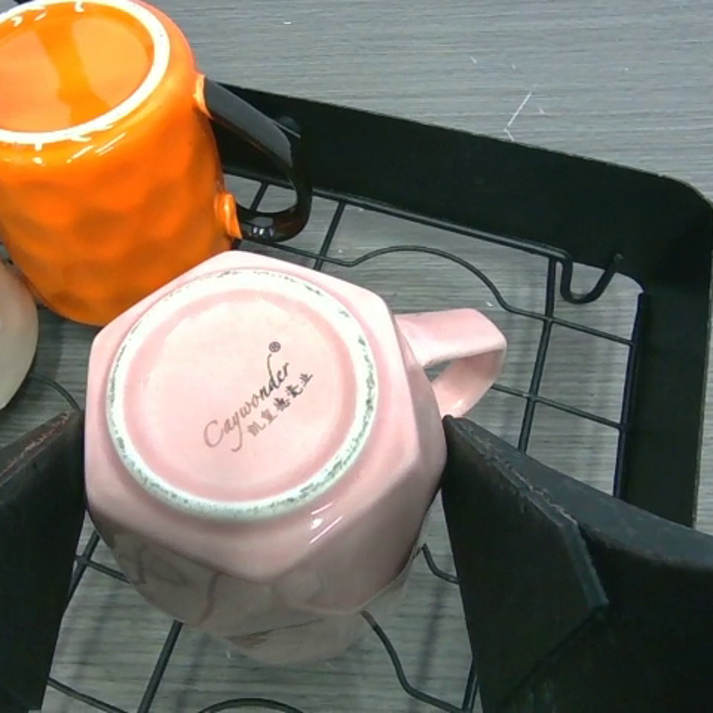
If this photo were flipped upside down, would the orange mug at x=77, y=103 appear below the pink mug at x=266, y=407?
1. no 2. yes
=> 2.
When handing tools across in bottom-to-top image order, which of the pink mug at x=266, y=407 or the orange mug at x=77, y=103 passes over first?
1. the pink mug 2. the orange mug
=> 1.
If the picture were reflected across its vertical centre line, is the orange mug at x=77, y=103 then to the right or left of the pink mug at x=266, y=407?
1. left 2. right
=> 2.
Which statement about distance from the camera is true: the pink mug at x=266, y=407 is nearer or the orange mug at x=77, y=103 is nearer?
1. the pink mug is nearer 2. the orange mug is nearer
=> 1.
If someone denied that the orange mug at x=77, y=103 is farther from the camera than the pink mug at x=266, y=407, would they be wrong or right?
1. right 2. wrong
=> 2.
